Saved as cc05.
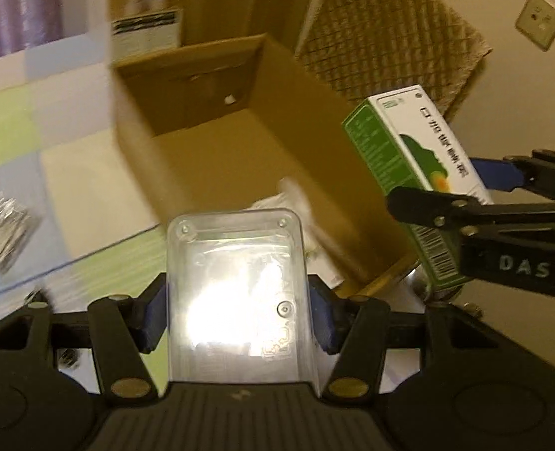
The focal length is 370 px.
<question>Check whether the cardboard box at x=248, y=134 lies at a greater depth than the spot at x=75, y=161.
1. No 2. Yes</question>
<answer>2</answer>
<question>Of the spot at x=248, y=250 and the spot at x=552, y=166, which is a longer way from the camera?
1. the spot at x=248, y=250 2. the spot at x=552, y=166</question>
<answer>2</answer>
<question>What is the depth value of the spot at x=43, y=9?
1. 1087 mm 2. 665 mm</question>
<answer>1</answer>
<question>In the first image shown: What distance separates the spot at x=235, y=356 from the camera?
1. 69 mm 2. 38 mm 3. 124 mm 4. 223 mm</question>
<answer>3</answer>
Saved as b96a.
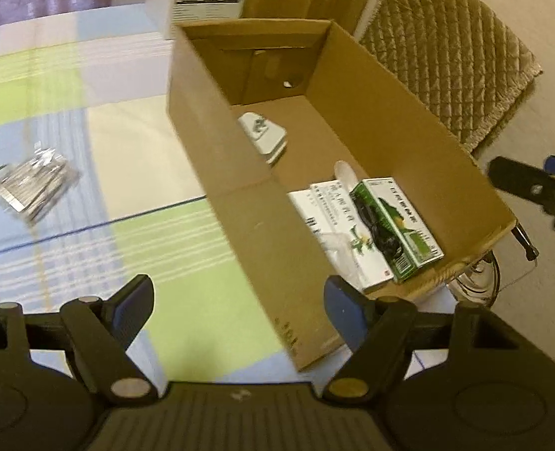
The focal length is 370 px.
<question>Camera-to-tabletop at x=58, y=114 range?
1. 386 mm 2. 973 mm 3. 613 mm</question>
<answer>1</answer>
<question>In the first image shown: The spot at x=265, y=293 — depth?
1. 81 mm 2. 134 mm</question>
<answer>2</answer>
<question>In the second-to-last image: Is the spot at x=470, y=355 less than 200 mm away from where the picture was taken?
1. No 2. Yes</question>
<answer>2</answer>
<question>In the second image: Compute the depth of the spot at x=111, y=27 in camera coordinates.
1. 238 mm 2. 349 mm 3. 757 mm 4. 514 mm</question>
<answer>4</answer>
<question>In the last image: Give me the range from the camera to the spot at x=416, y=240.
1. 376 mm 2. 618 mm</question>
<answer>1</answer>
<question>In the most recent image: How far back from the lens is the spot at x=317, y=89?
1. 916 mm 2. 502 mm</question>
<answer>2</answer>
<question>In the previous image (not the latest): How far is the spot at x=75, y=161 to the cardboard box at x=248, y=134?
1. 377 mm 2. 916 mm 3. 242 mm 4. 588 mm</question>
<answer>3</answer>
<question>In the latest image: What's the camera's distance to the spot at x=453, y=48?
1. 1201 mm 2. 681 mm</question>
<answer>2</answer>
